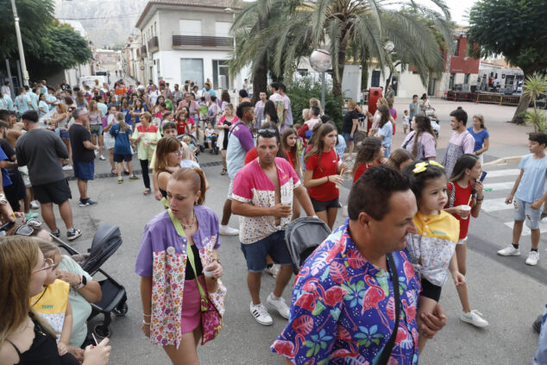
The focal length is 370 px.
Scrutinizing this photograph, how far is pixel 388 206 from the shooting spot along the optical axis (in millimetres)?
1530

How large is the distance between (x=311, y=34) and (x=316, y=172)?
26.3 feet

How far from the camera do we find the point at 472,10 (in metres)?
19.2

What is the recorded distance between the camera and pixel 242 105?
18.4 ft

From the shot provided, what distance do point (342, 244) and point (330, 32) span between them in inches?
433

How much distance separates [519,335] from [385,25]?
1021 cm

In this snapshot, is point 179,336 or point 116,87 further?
point 116,87

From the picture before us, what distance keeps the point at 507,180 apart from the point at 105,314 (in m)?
9.43

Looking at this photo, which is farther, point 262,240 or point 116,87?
point 116,87

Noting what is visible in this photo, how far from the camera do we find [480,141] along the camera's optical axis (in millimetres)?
6816

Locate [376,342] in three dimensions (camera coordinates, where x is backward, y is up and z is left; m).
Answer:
(-1.55, -0.68, -0.44)

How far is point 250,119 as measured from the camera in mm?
5695

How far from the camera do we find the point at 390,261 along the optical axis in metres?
1.67

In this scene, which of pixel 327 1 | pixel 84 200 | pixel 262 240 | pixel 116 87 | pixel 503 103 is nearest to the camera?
pixel 262 240

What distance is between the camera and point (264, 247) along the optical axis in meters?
3.47

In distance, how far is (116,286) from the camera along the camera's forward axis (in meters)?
3.75

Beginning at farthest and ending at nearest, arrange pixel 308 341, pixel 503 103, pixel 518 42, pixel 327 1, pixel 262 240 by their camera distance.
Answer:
1. pixel 503 103
2. pixel 518 42
3. pixel 327 1
4. pixel 262 240
5. pixel 308 341

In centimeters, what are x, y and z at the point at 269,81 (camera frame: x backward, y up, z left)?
(-1880, 519, 20)

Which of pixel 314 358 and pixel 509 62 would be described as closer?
pixel 314 358

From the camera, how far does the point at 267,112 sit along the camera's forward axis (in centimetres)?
832

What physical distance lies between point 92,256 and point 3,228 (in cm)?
106

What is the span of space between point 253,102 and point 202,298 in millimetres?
12586

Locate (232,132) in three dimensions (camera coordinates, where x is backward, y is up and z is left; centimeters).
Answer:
(-564, 77, 63)
